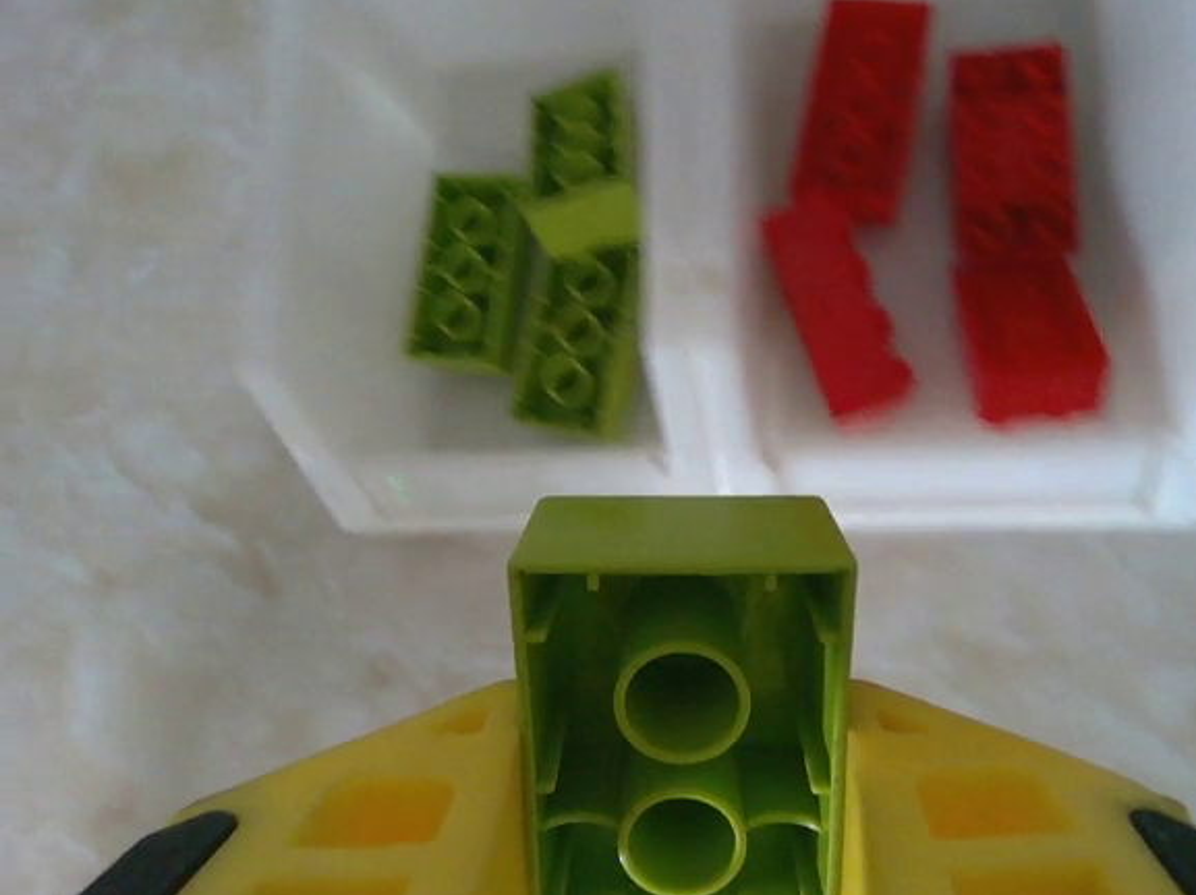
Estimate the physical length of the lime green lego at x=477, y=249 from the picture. about 64 millimetres
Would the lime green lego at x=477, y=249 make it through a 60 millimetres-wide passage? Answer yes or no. yes
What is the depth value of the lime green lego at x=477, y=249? about 265 millimetres
